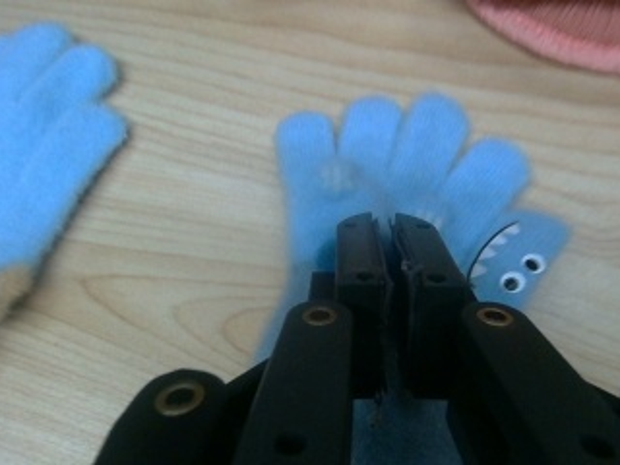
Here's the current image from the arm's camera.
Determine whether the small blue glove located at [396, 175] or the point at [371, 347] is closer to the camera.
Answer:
The point at [371, 347].
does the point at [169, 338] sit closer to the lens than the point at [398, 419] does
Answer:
No.
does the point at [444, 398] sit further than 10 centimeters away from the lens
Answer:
No.
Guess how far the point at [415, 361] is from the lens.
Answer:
7.5 centimeters.
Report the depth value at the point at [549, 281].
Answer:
11.0 centimeters.
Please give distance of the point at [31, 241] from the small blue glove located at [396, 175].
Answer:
10.7 centimeters.
